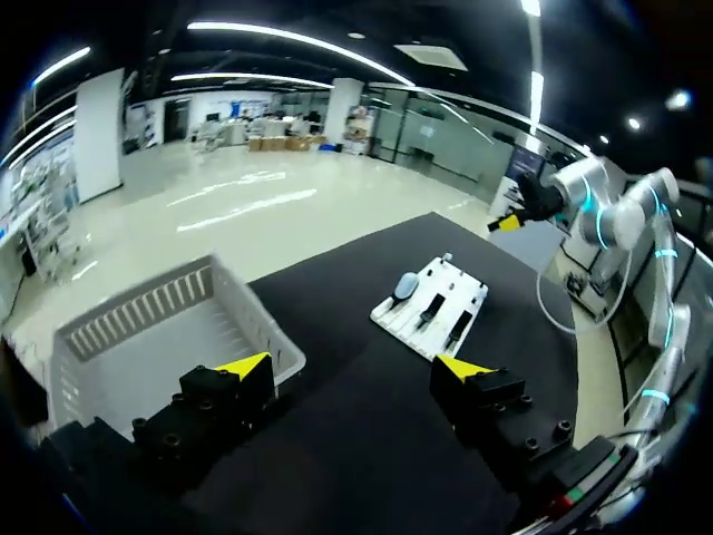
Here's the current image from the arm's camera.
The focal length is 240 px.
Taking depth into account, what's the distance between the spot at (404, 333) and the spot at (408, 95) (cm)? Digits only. 599.1
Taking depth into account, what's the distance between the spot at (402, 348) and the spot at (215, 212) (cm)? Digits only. 265.6
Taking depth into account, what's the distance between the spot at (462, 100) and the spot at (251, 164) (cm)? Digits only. 463.5
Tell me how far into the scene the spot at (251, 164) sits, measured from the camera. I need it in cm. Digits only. 389.7
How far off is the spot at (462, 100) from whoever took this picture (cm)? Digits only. 372.1
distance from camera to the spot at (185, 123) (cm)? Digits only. 453.4
